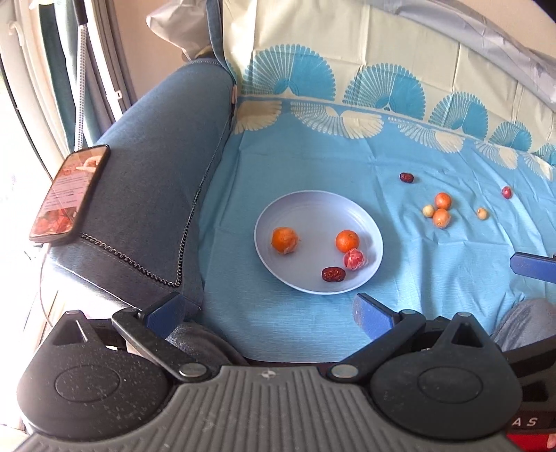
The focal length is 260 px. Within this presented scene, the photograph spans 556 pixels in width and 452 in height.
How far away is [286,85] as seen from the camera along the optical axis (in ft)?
2.070

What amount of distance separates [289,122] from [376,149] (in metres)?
0.235

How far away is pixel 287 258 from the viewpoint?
374mm

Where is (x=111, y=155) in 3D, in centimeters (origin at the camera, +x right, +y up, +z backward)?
(-21.3, 10.3, -28.9)

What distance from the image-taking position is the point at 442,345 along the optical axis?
0.064 metres

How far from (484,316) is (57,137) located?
1357 mm

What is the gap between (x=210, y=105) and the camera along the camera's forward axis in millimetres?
485

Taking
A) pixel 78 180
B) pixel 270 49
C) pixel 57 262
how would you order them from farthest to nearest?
pixel 270 49
pixel 78 180
pixel 57 262

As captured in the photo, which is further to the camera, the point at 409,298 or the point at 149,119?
the point at 149,119

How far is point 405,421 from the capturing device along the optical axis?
38 millimetres

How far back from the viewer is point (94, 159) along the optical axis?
0.887 ft

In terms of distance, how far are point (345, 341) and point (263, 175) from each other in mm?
335

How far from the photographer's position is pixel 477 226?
0.420 m

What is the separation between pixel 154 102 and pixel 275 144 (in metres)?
0.287

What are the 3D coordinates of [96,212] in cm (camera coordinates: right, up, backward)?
(-18.9, 2.2, -23.4)

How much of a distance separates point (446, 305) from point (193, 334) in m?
0.362

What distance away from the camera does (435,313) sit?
1.032 feet

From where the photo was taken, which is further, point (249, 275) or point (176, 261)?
point (249, 275)

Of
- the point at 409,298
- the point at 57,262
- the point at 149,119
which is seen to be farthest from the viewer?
the point at 149,119

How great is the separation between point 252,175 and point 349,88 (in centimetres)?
41.3

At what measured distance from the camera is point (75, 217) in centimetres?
21.2

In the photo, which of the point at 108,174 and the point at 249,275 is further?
the point at 249,275

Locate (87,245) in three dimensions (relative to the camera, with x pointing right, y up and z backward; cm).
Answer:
(-18.3, -1.3, -21.1)
